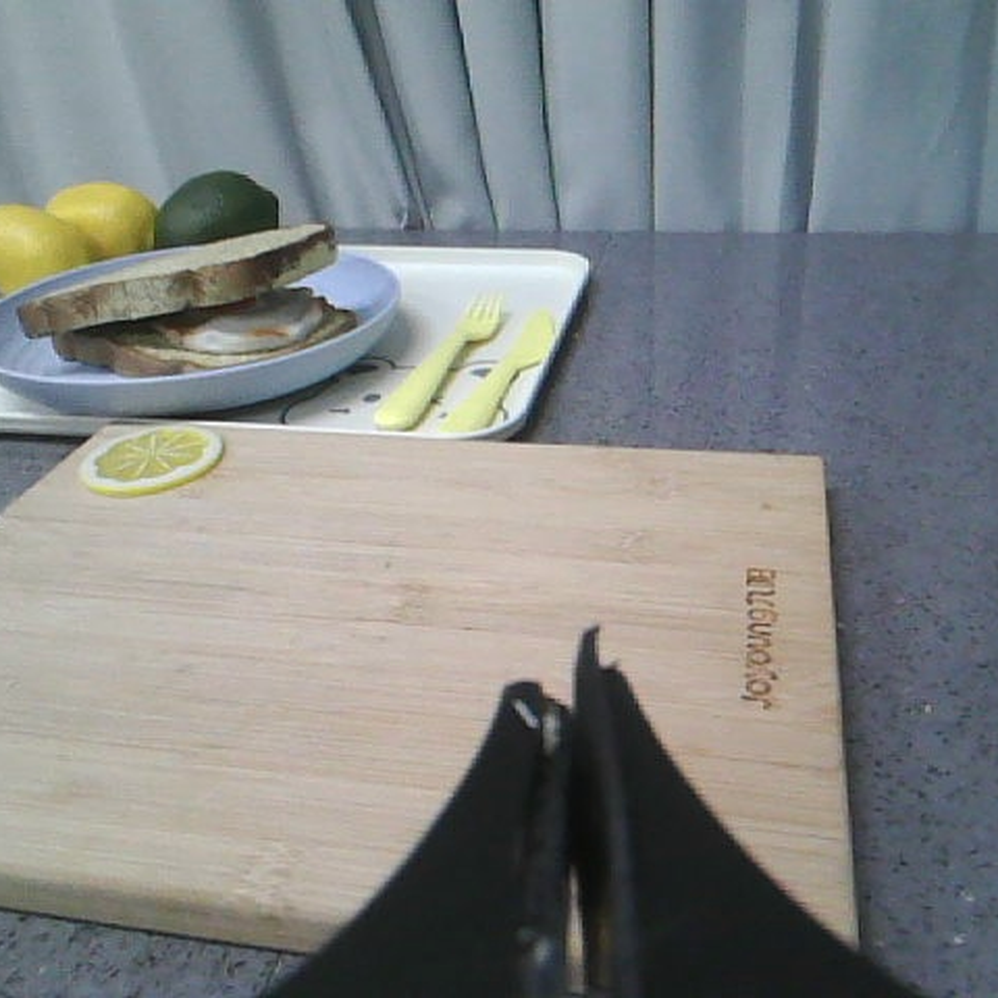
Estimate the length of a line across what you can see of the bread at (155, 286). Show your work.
Physical size ≈ 16.2 cm
Edge pixels: (18, 317), (335, 247)
Apparent size = √((335 − 18)² + (317 − 247)²) = 325 px
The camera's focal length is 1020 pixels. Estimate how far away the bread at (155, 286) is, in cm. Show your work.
Distance from the camera = focal length × physical size / apparent size = 1020 × 16.2 / 325 = 50.8 cm
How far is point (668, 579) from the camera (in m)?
0.358
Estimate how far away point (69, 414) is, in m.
0.510
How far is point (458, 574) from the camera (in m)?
0.365
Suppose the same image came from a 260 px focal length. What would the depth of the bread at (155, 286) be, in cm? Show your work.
Distance from the camera = focal length × physical size / apparent size = 260 × 16.2 / 325 = 13.0 cm
